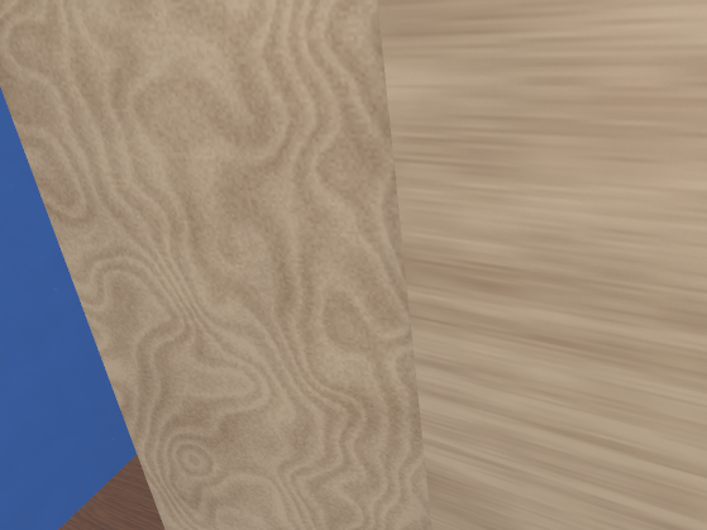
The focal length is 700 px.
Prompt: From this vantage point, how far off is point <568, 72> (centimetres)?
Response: 26 cm.

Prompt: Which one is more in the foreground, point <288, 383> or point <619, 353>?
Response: Point <619, 353>.

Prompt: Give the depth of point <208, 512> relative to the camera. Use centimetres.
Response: 52 cm.

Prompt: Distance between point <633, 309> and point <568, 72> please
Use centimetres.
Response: 10 cm.

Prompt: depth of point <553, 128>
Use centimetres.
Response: 27 cm.

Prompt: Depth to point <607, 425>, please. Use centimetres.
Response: 32 cm.

